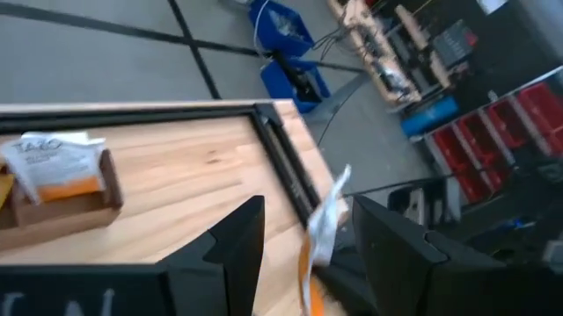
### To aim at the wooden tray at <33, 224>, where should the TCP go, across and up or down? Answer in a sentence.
Move the gripper 24.1 cm to the left and 8.9 cm down.

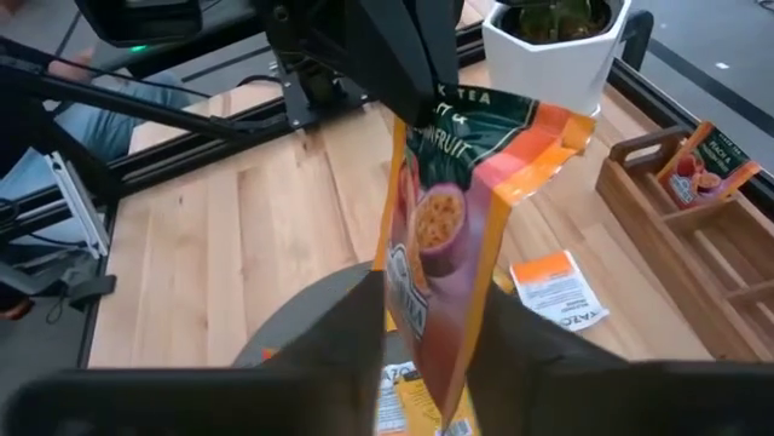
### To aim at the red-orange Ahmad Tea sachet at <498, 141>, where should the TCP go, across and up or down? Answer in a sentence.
Move the gripper 1.2 cm to the right and 4.3 cm up.

